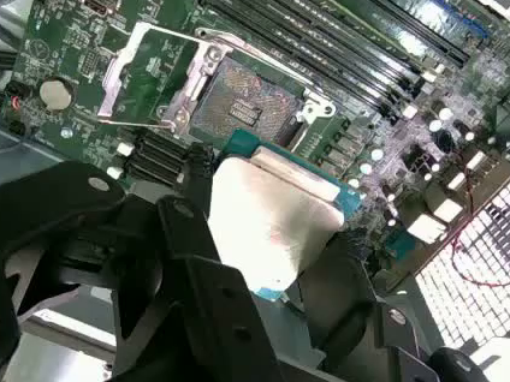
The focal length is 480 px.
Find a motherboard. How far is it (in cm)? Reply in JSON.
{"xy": [372, 69], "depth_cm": 29.7}
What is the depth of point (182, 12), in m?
0.283
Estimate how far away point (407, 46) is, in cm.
28.8
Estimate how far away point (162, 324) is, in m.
0.091
